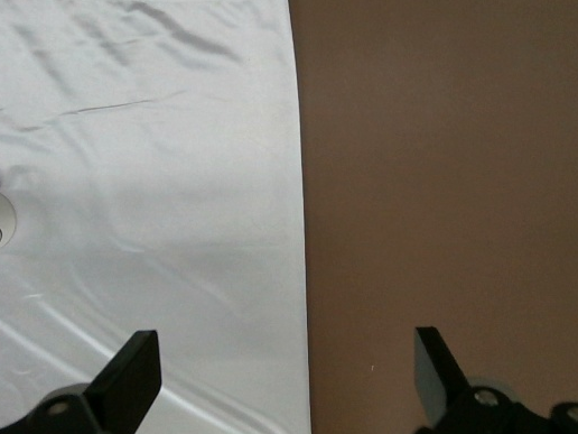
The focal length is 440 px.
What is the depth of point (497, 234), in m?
0.610
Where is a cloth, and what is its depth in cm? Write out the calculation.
Position in the image: (127, 101)
Opposite edges: (13, 202), (302, 199)
Apparent size = sqrt((302 - 13)**2 + (202 - 199)**2) = 289 px
Actual size ~ 38.5 cm
Depth = focal length * actual size / apparent size = 440 * 38.5 / 289 = 58.6 cm
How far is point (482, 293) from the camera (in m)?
0.619
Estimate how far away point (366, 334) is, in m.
0.617
